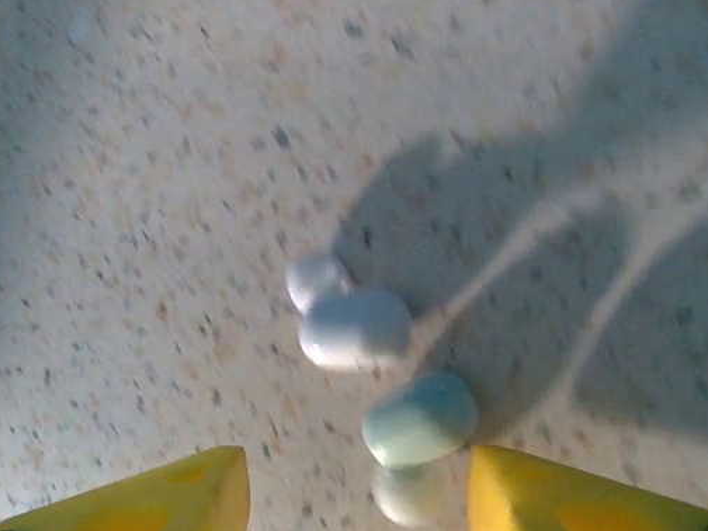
Operator: Relative to the camera, is pixel (x=232, y=136) nearer than pixel (x=458, y=245)?
A) No
B) Yes
Robot: A) No
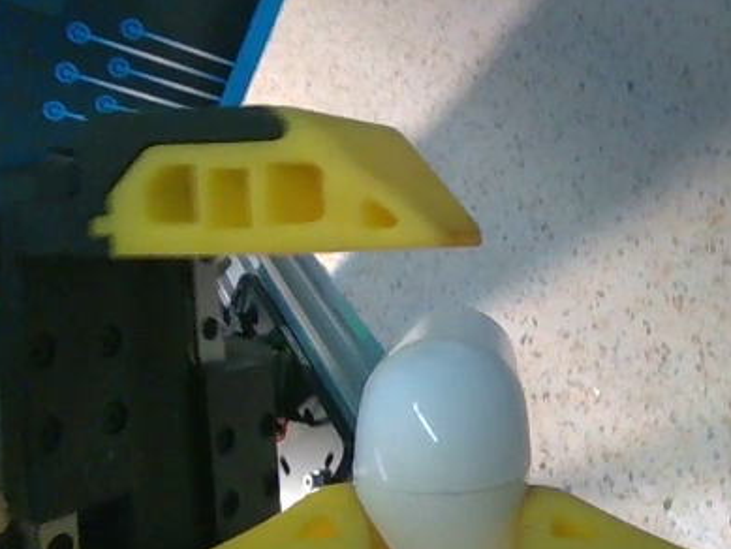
Operator: Relative to the camera, is pixel (x=389, y=194) nearer than pixel (x=44, y=433)?
A) Yes
B) No
Robot: A) Yes
